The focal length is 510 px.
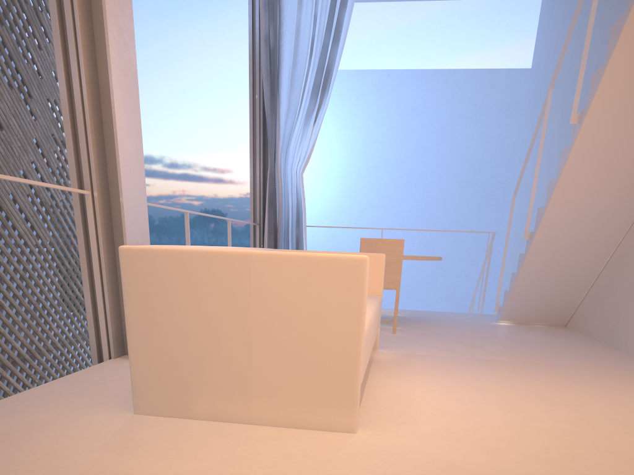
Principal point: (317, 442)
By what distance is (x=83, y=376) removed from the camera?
4.65 feet

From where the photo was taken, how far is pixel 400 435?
3.47 ft

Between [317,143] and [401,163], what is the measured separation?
4.71ft

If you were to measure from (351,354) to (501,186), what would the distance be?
883 cm

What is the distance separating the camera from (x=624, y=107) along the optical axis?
1.68 m

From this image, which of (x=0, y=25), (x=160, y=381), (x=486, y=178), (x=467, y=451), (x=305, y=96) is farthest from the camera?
(x=486, y=178)

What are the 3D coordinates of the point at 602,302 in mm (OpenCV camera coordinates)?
(1324, -649, 2360)

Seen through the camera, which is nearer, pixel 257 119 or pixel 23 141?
pixel 257 119

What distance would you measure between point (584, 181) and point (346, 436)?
5.45 ft

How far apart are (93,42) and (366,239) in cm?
120

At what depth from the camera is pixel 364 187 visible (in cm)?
862

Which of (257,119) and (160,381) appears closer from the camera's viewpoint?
(160,381)

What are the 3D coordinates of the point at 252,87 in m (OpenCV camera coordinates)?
(-0.37, -2.04, 2.93)

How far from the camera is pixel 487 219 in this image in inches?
335

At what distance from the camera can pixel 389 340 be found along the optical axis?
2184mm

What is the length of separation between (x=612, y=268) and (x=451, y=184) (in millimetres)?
7099

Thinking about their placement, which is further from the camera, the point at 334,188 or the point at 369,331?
the point at 334,188

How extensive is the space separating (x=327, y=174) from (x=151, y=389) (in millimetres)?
8775

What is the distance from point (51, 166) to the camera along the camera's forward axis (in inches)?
150

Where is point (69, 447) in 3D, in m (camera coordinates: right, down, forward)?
(-0.45, 0.01, 0.93)

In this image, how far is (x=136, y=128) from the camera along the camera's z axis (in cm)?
150

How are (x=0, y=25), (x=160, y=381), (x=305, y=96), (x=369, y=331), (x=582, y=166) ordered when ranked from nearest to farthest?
(x=160, y=381) → (x=369, y=331) → (x=582, y=166) → (x=305, y=96) → (x=0, y=25)

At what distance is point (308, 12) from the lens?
9.10 feet
